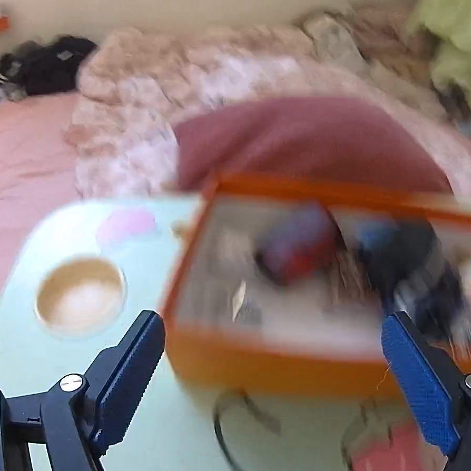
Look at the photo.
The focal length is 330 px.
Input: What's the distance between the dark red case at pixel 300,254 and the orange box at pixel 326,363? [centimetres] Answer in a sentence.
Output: The orange box at pixel 326,363 lies at a distance from the dark red case at pixel 300,254 of about 8.0 cm.
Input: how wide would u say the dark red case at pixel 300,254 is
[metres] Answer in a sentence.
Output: The physical width of the dark red case at pixel 300,254 comes out to 0.057 m.
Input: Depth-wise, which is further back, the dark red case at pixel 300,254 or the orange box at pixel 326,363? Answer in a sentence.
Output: Of the dark red case at pixel 300,254 and the orange box at pixel 326,363, the more remote from the camera is the dark red case.
